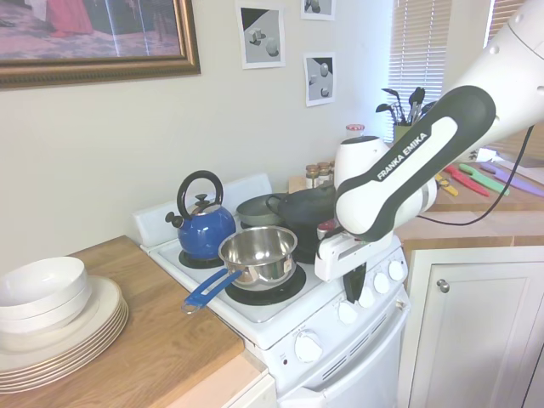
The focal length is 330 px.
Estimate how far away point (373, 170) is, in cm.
44.8
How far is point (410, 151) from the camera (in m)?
0.405
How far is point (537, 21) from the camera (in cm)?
31.8
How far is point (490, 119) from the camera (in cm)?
35.0
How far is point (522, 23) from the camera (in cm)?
33.1
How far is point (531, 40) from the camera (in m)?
0.323
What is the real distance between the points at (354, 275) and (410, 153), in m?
0.337
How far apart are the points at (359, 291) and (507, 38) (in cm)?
50.5
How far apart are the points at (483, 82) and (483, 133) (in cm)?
5.3
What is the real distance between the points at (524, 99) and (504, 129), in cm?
3.5
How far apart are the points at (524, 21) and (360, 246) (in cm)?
42.2
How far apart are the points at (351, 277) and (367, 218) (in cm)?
24.9
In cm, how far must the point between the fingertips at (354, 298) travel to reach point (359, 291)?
2.7
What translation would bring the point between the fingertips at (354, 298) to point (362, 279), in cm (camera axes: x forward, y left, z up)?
-2.1, -1.3, 4.7
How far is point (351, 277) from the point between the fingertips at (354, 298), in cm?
7.2
